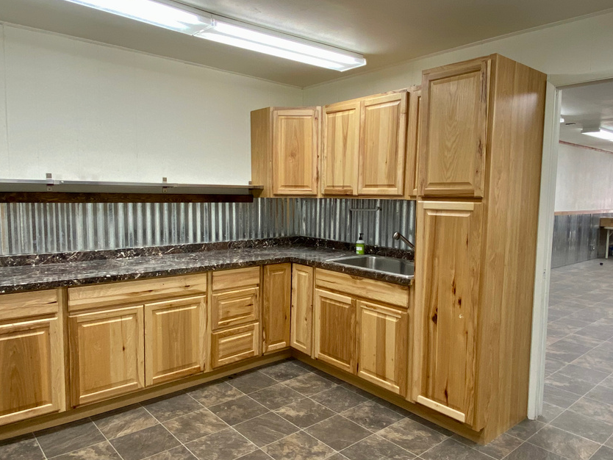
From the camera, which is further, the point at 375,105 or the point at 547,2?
the point at 375,105

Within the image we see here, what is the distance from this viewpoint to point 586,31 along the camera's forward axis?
99.9 inches

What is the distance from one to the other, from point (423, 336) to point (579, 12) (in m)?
2.14

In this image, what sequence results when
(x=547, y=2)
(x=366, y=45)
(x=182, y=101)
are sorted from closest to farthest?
(x=547, y=2) → (x=366, y=45) → (x=182, y=101)

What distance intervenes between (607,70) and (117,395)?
3.66m

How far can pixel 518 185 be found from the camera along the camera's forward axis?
256cm

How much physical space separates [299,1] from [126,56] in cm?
168

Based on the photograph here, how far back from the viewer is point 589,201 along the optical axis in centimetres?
932

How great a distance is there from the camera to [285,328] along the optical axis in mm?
3809

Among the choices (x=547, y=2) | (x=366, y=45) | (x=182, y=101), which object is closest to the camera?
(x=547, y=2)

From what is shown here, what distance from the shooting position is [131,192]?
3.51 m

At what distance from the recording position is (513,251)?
8.44ft

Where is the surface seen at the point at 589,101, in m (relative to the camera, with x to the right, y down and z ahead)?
(3.16, -1.44, 4.74)

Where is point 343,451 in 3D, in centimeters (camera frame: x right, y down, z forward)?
(22, 128, 247)

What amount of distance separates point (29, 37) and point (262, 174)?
1988 millimetres

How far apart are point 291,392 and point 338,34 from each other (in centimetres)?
261

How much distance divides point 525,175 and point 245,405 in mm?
2404

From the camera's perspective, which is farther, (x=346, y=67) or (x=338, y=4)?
(x=346, y=67)

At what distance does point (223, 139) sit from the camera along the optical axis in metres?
4.07

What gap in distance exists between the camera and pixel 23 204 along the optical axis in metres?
3.04

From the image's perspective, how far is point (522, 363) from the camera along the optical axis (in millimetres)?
2762

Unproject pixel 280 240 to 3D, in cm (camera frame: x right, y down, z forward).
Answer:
(-27, 11, 447)

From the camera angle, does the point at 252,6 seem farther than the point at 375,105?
No
